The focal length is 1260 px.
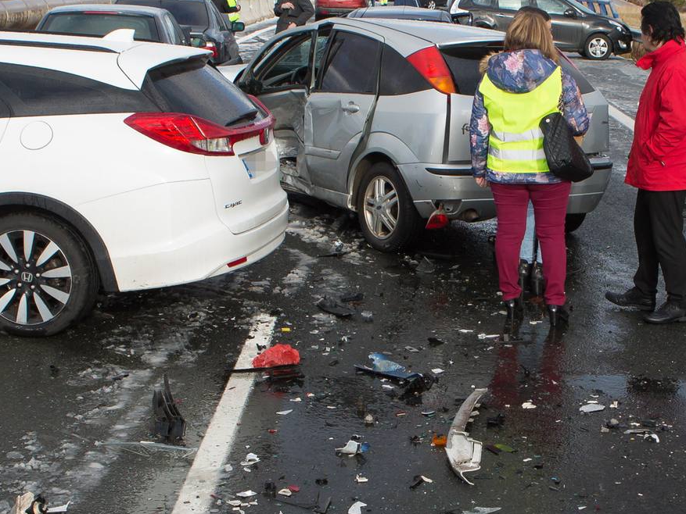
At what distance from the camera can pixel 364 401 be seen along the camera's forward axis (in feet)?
17.7

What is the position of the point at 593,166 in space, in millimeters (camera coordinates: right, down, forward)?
(1637, -590, 8070)

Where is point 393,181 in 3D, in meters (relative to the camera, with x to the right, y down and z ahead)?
(0.34, -0.49, 8.20)

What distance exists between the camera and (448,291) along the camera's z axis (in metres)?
7.39

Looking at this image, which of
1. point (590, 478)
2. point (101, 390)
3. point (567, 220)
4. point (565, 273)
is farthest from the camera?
point (567, 220)

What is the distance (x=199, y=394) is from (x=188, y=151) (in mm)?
1298

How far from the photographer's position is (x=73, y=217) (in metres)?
6.12

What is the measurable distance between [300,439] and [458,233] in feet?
14.5

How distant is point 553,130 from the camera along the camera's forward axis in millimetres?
6364

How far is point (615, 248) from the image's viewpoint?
8.66m

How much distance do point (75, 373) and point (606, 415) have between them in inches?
94.4

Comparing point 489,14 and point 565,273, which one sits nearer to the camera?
point 565,273

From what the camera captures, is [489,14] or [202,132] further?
[489,14]

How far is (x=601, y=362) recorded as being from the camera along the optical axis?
19.5ft

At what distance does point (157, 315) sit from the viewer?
6.88 metres

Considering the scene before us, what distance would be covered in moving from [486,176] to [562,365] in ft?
3.96

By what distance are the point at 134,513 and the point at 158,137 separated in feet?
7.81

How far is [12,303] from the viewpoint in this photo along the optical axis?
6347mm

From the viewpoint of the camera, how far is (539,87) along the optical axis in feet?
21.0

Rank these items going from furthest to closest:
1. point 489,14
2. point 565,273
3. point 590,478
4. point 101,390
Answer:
point 489,14 → point 565,273 → point 101,390 → point 590,478

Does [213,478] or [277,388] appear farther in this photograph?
[277,388]

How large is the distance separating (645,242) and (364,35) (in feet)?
9.01

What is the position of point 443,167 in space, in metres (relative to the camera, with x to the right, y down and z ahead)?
(0.64, -0.56, 7.86)
